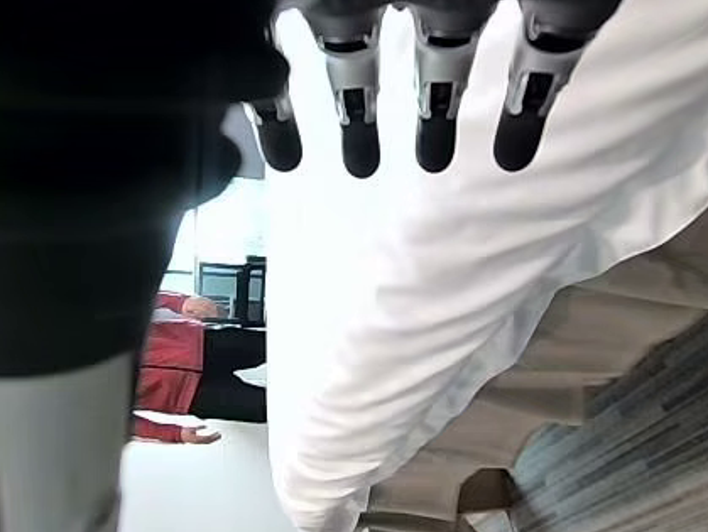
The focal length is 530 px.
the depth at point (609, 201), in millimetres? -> 318 mm
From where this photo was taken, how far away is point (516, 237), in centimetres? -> 34.3 cm
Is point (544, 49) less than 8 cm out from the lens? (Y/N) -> N
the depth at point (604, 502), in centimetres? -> 91.3 cm
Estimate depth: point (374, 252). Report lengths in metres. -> 0.460 m
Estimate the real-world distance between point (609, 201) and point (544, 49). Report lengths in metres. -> 0.240 m
